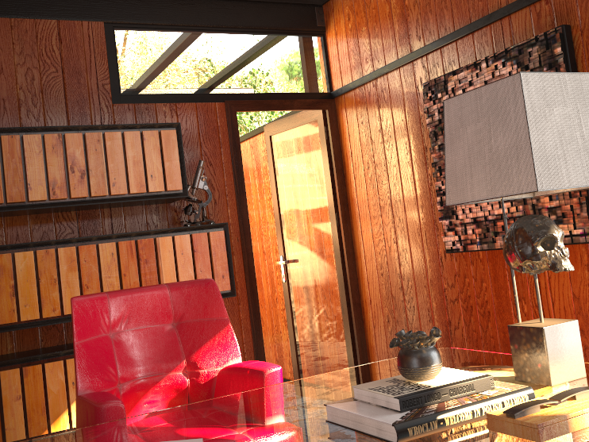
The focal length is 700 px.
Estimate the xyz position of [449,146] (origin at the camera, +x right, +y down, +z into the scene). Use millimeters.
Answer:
(398, -191, 1795)

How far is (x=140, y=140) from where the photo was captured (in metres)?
3.52

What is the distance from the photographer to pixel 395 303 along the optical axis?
405 centimetres

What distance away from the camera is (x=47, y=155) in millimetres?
3309

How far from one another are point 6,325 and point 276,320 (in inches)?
102

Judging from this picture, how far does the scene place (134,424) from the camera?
1.83m

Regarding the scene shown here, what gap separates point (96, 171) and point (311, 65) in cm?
163

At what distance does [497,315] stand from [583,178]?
1825 mm

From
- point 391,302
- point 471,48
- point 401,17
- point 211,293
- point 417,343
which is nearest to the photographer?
point 417,343

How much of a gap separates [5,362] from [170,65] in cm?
181

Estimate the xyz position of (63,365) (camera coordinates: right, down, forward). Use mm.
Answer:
(-1061, 661, 3267)

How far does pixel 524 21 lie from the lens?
9.81 ft

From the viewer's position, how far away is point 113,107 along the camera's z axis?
379cm

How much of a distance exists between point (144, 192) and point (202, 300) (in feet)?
3.25

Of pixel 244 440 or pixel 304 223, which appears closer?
pixel 244 440

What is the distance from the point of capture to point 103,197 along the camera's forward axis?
3438 mm

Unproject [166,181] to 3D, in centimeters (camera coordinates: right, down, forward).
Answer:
(-65, -20, 356)

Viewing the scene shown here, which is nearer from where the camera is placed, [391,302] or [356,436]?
[356,436]

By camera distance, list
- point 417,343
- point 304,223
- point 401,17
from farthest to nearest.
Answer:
point 304,223 > point 401,17 > point 417,343

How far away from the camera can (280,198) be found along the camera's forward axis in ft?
16.1

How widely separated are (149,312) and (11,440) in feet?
3.33

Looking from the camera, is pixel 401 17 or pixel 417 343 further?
pixel 401 17

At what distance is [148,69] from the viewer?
3.92 metres
